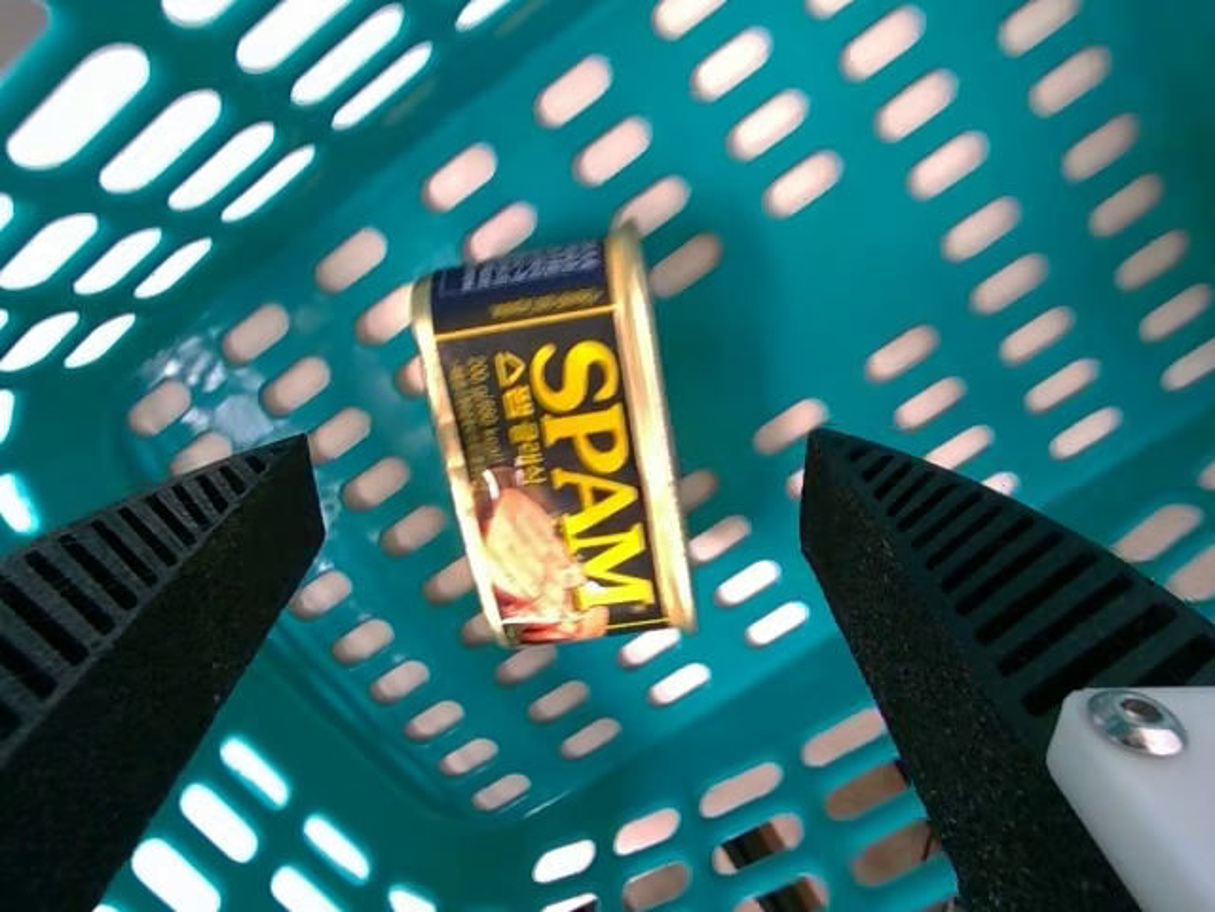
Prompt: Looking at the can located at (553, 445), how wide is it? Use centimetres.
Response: 5.0

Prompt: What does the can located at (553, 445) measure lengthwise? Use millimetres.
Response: 91

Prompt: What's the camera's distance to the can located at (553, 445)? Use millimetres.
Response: 162

